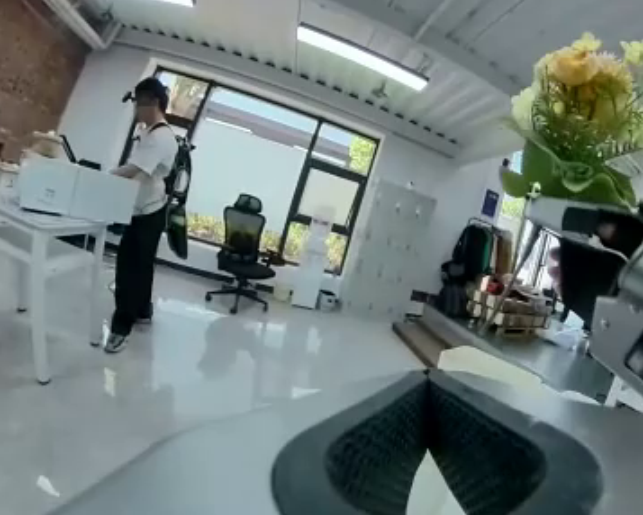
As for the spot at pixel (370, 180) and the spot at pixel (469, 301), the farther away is the spot at pixel (370, 180).
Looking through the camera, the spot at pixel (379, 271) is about 3.5 meters away.
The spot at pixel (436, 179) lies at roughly 3.8 meters from the camera.
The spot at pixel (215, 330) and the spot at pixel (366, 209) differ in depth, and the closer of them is the spot at pixel (215, 330).
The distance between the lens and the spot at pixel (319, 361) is 2.3 meters.
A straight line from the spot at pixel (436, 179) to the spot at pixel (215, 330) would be 3.5 meters long.
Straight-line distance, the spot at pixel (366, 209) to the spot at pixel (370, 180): 0.5 meters.
